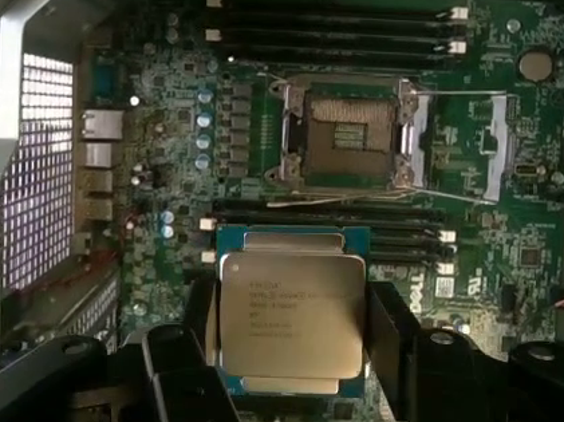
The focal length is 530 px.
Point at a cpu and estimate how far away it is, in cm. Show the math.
Location: (291, 322)
Edge pixels: (286, 392), (288, 227)
Apparent size = √((288 − 286)² + (392 − 227)²) = 165 px
Real size ≈ 4.3 cm
Distance = focal length × real size / apparent size = 530 × 4.3 / 165 = 13.8 cm
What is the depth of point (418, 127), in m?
0.328
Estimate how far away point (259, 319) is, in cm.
13.7
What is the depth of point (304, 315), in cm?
13.7
